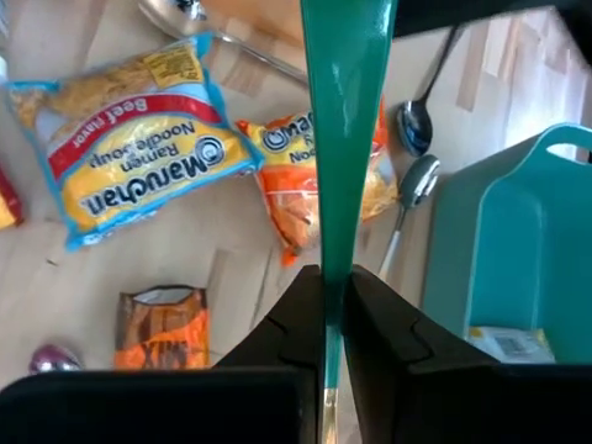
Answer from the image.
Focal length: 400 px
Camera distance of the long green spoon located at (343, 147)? The camera is separated from the long green spoon located at (343, 147) by 0.084 meters.
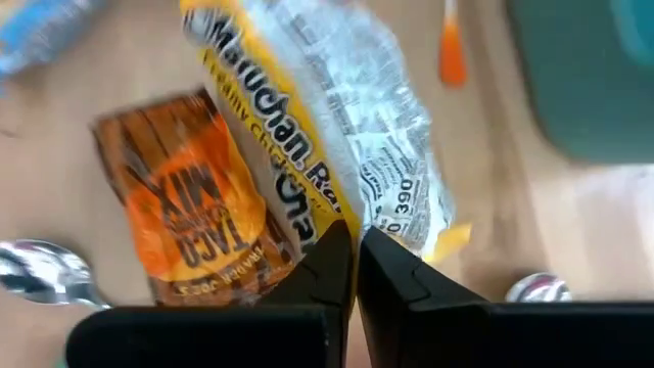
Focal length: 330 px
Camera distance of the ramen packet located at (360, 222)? The camera is separated from the ramen packet located at (360, 222) by 0.101 meters.
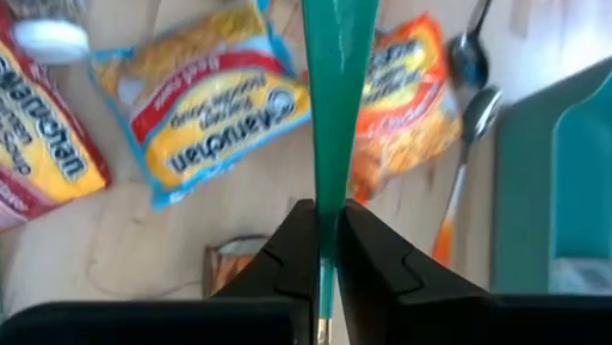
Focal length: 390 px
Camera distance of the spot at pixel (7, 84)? The camera is separated from the spot at pixel (7, 84) by 0.225 meters.
